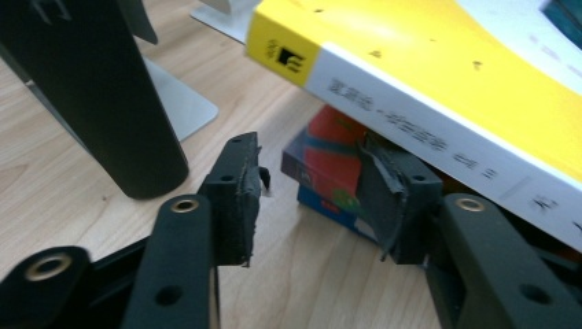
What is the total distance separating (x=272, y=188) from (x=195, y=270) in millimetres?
124

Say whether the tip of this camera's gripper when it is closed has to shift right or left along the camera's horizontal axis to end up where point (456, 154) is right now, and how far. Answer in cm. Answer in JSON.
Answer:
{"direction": "right", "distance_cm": 3.8}

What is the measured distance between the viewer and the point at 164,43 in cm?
26.8

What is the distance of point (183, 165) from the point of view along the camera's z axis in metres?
0.175

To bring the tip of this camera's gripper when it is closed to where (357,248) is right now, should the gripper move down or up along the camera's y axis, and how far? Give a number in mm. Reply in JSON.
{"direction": "down", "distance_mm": 38}

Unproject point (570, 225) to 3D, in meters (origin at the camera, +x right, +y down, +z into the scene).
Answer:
(0.079, 0.017, 0.083)

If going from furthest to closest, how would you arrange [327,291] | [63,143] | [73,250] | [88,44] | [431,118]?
[63,143] > [327,291] > [88,44] > [431,118] > [73,250]

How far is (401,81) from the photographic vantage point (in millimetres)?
83

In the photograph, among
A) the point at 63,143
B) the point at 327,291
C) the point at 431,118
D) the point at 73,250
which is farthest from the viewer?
the point at 63,143

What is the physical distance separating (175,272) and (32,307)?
0.074 feet

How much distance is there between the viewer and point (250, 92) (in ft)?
0.758

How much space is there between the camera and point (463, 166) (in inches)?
3.42

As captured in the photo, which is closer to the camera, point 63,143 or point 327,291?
point 327,291

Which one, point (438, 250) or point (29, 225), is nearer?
point (438, 250)

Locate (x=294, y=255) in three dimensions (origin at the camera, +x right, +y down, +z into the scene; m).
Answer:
(0.002, 0.048, 0.154)

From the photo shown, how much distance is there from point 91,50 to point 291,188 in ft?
0.384

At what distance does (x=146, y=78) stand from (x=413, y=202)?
4.72 inches

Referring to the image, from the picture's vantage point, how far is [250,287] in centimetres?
14.4

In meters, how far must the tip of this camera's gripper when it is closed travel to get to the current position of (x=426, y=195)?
0.044

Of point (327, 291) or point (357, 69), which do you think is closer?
point (357, 69)

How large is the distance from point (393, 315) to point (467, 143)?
0.095 metres

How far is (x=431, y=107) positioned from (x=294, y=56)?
0.046 metres

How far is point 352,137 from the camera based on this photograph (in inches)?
5.45

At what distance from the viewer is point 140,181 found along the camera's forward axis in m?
0.161

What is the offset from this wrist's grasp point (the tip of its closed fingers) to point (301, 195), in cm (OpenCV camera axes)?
(-0.4, 1.1, 5.1)

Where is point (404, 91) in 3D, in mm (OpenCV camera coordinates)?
(32, -20, 82)

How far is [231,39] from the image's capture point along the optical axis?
0.275 metres
